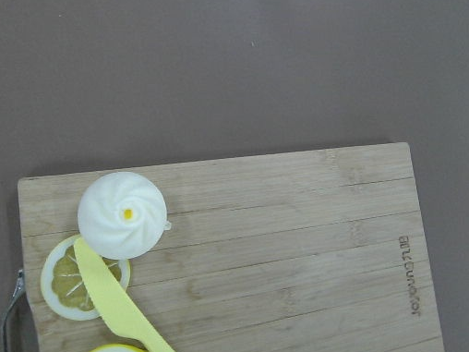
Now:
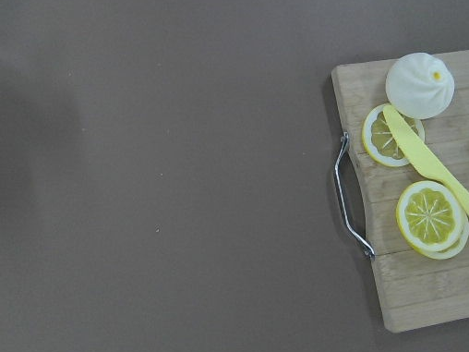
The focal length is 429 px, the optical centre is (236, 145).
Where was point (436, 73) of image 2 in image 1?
[128, 210]
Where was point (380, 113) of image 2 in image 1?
[70, 247]
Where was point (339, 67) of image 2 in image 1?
[22, 182]
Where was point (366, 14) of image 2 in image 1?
[87, 104]
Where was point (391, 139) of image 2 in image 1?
[81, 284]
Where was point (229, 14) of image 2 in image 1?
out of view
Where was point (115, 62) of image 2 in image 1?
out of view
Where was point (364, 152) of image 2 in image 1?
[41, 301]
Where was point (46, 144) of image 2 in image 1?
out of view
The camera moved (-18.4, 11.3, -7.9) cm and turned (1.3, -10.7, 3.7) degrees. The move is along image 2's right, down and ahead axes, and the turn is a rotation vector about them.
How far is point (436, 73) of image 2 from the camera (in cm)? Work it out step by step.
In image 1: (128, 210)
Lens distortion: small
Corrected for the turn = (128, 210) rotated by (-1.3, 10.7, -3.7) degrees = (215, 222)
Parallax in x = 215 − 436 = -221 px
Pixels from centre = 215 − 236 = -21 px
Depth = (focal length × move right − pixels from centre × move ahead) ÷ parallax = (429 × (-18.4) − (-21) × (-7.9)) ÷ (-221) = (-7893.6 − 165.9) ÷ (-221) = -8059.5 ÷ (-221) = 36.5 cm
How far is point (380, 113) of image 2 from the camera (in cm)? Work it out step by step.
In image 1: (70, 247)
Lens distortion: small
Corrected for the turn = (70, 247) rotated by (-1.3, 10.7, -3.7) degrees = (163, 259)
Parallax in x = 163 − 380 = -217 px
Pixels from centre = 163 − 236 = -73 px
Depth = (focal length × move right − pixels from centre × move ahead) ÷ parallax = (429 × (-18.4) − (-73) × (-7.9)) ÷ (-217) = (-7893.6 − 576.7) ÷ (-217) = -8470.3 ÷ (-217) = 39.0 cm
